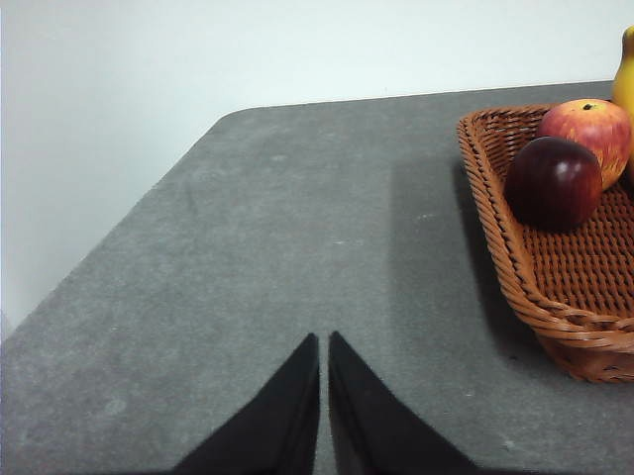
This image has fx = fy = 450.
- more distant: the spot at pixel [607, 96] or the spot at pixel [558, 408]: The spot at pixel [607, 96]
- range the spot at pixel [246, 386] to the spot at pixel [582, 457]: 17.3 cm
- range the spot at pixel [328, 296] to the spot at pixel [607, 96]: 51.4 cm
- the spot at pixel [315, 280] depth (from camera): 33.6 cm
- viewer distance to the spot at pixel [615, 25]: 61.6 cm
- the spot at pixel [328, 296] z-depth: 32.0 cm
